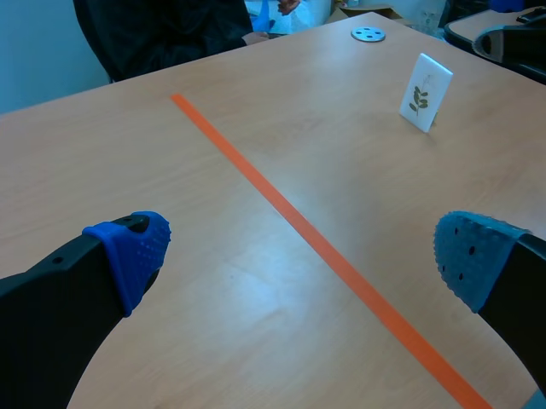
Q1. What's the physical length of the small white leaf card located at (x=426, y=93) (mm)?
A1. 89 millimetres

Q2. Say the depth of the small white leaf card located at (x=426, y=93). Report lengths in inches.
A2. 18.7 inches

